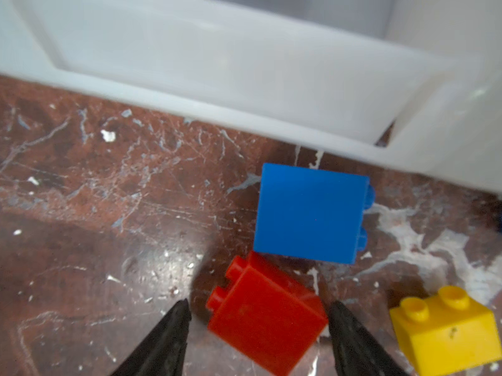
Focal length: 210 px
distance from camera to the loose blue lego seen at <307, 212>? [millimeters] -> 77 mm.
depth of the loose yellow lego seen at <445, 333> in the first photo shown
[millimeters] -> 79 mm.
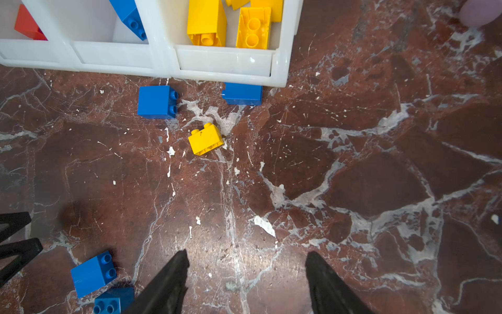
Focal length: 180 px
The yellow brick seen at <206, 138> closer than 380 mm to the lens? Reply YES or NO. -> YES
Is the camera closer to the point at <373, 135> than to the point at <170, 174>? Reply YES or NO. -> YES
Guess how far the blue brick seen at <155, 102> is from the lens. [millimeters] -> I'd estimate 201 mm.
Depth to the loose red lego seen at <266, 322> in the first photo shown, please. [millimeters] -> The depth is 84 mm.
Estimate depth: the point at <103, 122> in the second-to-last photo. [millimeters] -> The camera is 95 mm from the point at <103, 122> in the second-to-last photo.
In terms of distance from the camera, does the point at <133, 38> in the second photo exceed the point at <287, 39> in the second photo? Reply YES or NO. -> YES
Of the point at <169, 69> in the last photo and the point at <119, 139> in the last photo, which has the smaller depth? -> The point at <169, 69> in the last photo, by the look of it.
